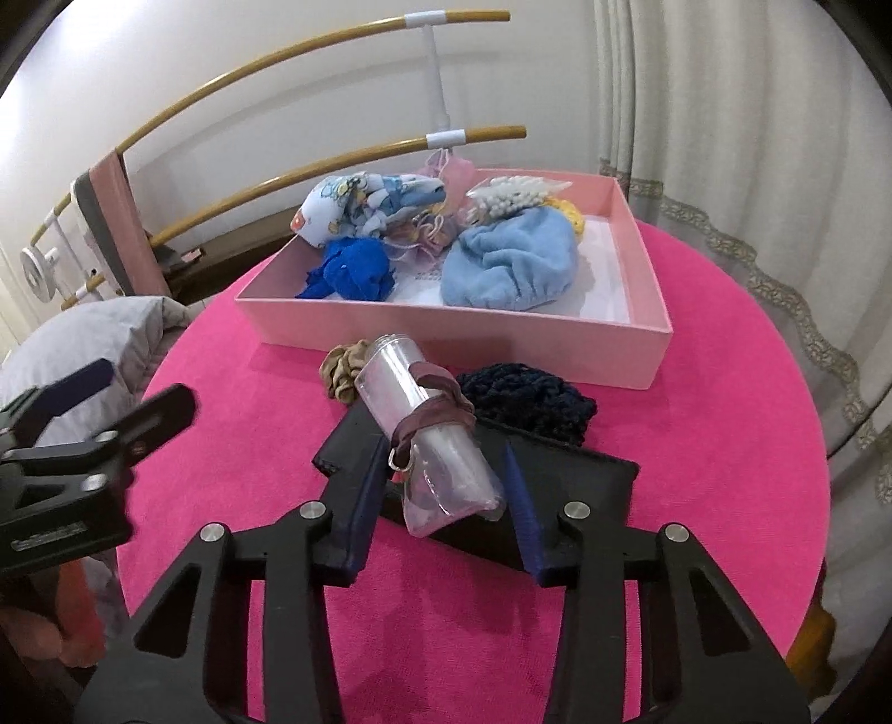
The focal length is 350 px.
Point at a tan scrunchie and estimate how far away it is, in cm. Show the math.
Location: (340, 368)
Edges: (333, 398), (349, 344)
Size in the image = √((349 - 333)² + (398 - 344)²) = 56 px
Physical size ≈ 3.3 cm
Depth = focal length × physical size / size in the image = 350 × 3.3 / 56 = 20.6 cm
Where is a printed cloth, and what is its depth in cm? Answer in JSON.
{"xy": [363, 204], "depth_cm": 26.3}
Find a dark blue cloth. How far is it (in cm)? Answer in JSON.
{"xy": [349, 270], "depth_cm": 24.3}
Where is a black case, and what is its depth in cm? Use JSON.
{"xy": [591, 485], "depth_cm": 12.0}
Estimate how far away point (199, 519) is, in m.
0.160
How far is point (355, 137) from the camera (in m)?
1.228
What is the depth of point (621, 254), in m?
0.263
